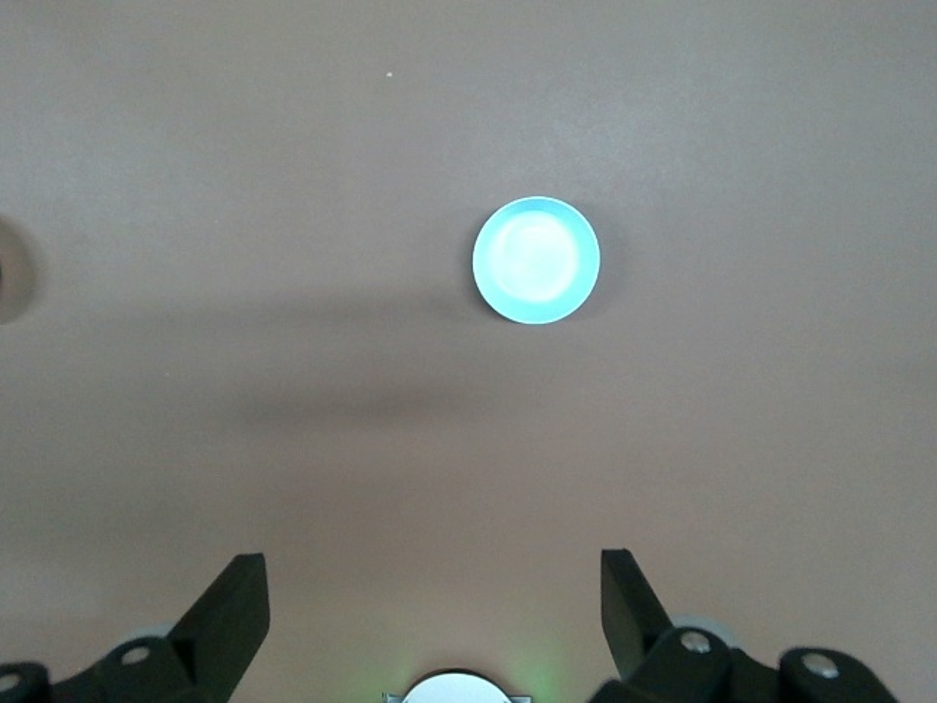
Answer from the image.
Going 70 centimeters along the direction the fingers point: short of the blue bowl located at (x=535, y=259) still? (Y/N)
Answer: N
what sideways move puts the gripper in line with the blue bowl located at (x=535, y=259)? Round it.
Answer: Just about 8 centimeters to the right.
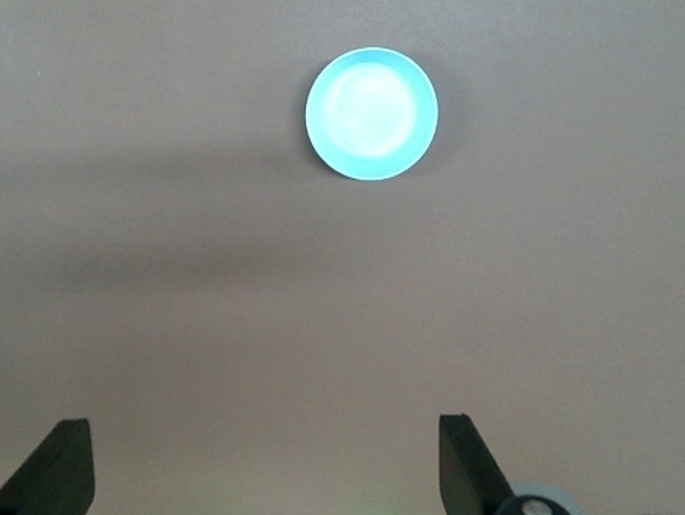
Going 82 centimeters along the direction the fingers point: short of the blue bowl located at (x=370, y=110) still? (Y/N)
Answer: N
what sideways move puts the gripper in line with the blue bowl located at (x=370, y=110)? Round it.
Answer: Just about 8 centimeters to the right.
